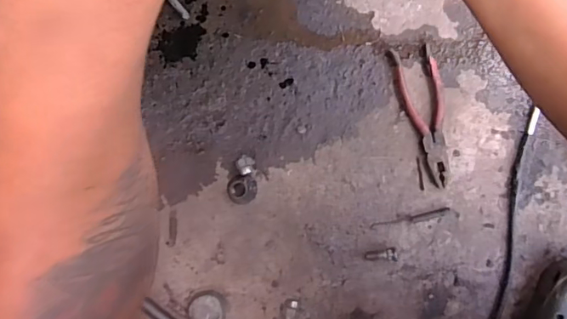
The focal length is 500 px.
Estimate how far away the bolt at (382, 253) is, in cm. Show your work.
Edges: (364, 254), (397, 254)
Real size: about 4.4 cm
Size in pixels = 397 - 364 = 33 px
Distance = focal length * real size / size in pixels = 500 * 4.4 / 33 = 66.7 cm
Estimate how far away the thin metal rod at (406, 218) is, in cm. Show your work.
Edges: (370, 228), (451, 210)
Real size: about 11.0 cm
Size in pixels = sqrt((451 - 370)^2 + (228 - 210)^2) = 83 px
Distance = focal length * real size / size in pixels = 500 * 11.0 / 83 = 66.3 cm
